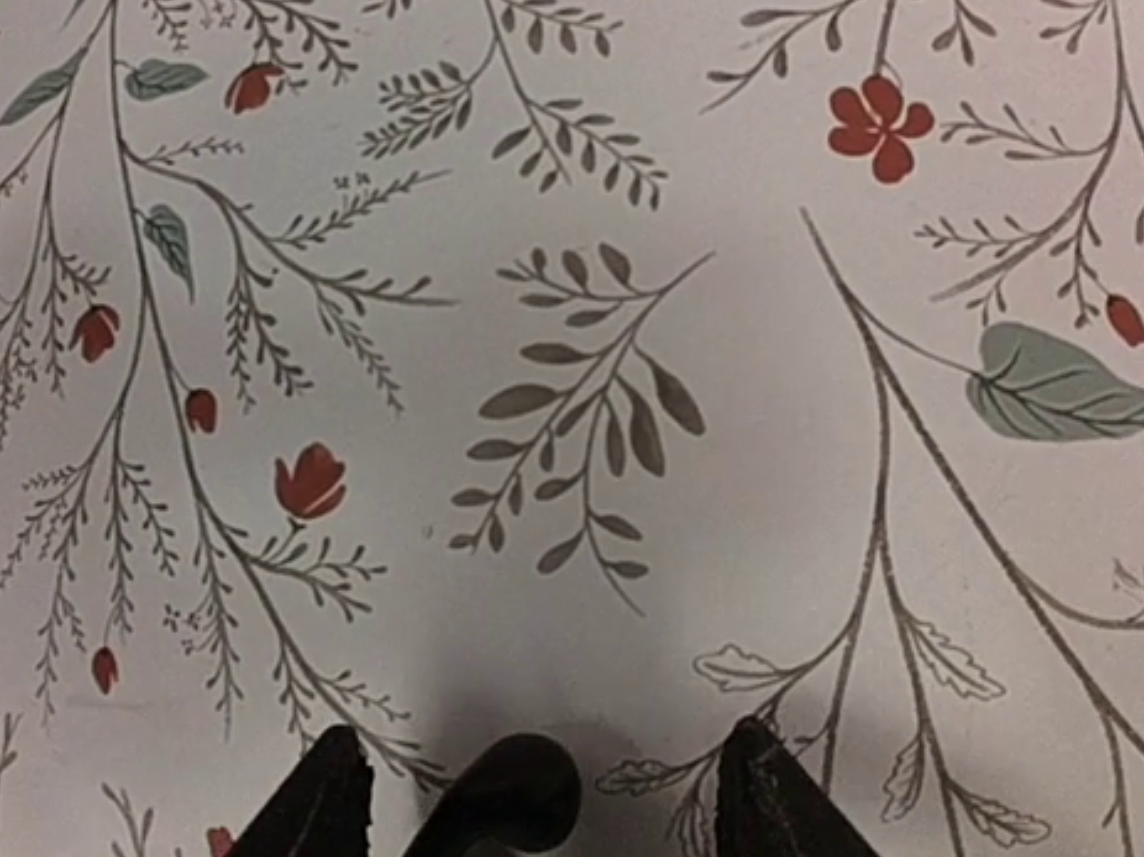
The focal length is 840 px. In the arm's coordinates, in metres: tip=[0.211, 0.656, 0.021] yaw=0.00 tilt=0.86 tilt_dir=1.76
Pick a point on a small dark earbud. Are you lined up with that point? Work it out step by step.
Small dark earbud: pixel (517, 796)
Spot straight below the gripper: (544, 757)
Offset right in the image ~ -0.003 m
Offset up in the image ~ -0.005 m
Image right, in the arm's axes = (cos(yaw), sin(yaw)) = (cos(0.00), sin(0.00)) = (1.000, 0.000)
Image up, in the arm's axes = (-sin(yaw), cos(yaw)) = (0.000, 1.000)
Move = offset right * image right + offset up * image up = -0.003 * (1.000, 0.000) + (-0.005) * (0.000, 1.000) = (-0.003, -0.005) m
Target = tip + move = (0.211, 0.656) + (-0.003, -0.005) = (0.208, 0.651) m
Length of the move = sqrt((-0.003)**2 + (-0.005)**2) = 0.006 m
Lined up (within 0.02 m)? 0.006 < 0.02, so yes
